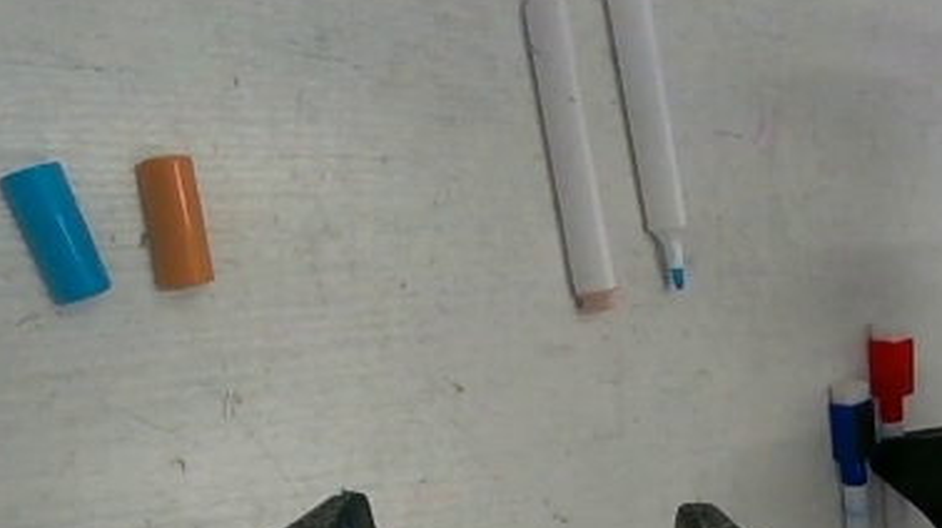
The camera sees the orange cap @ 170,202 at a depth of 23.0 cm.
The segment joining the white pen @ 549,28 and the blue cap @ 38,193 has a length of 14.7 cm.
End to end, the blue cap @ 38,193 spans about 2.9 cm.
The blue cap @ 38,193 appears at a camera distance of 21.3 cm.
